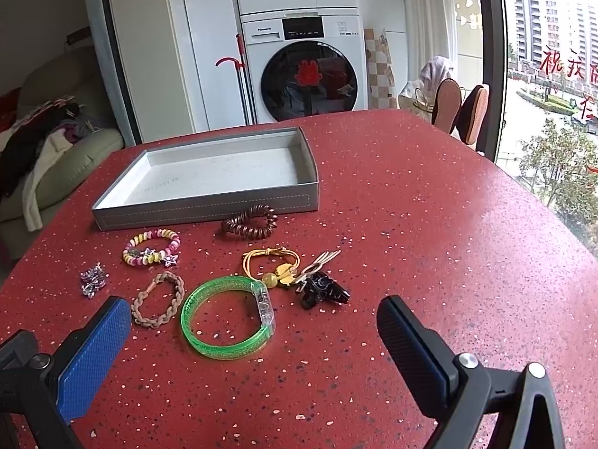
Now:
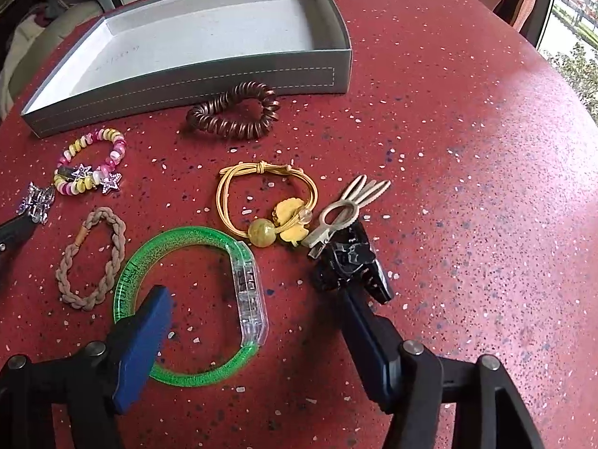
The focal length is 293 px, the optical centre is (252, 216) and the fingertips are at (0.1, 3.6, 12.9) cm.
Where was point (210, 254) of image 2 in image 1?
[239, 294]
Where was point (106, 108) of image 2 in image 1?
[160, 216]
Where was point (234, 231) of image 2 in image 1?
[253, 279]
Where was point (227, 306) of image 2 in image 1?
[251, 318]
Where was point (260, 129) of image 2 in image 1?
[266, 232]
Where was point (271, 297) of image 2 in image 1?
[276, 312]
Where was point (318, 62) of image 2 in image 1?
[299, 192]
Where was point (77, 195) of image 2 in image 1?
[146, 265]
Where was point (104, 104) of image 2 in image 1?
[158, 213]
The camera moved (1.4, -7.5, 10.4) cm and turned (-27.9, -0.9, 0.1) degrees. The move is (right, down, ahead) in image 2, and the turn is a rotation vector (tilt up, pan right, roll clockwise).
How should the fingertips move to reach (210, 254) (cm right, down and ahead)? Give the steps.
In image 1: (239, 294)
Lens distortion: small
Without the rotation = (239, 294) rotated by (27.9, 0.9, -0.1) degrees = (244, 148)
Parallax in y = 148 − 254 = -106 px
Pixels from centre = 148 − 216 = -68 px
Depth = (focal length × move down − pixels from centre × move ahead) ÷ parallax = (293 × (-7.5) − (-68) × 10.4) ÷ (-106) = (-2197.5 − (-707.2)) ÷ (-106) = -1490.3 ÷ (-106) = 14.1 cm
Right of the camera = (x − centre x) × depth ÷ focal length = (210 − 252) × 14.1 ÷ 293 = -2.0 cm
Down from the camera = (y − centre y) × depth ÷ focal length = (254 − 216) × 14.1 ÷ 293 = 1.8 cm
From the fingertips = (right, down, depth) − fingertips = (-2.0, 1.8, 14.1) − (0.1, 3.6, 12.9) = (-2.1, -1.8, 1.2) cm
Between the fingers? no
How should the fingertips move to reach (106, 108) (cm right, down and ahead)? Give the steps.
In image 1: (160, 216)
Lens distortion: too large to triangulate
Estimated depth ≈ 20.3 cm
Right of the camera ≈ -11.7 cm
Down from the camera ≈ -8.7 cm
From the fingertips = (right, down, depth) − fingertips = (-11.7, -8.7, 20.3) − (0.1, 3.6, 12.9) = (-11.8, -12.3, 7.4) cm
Between the fingers? no
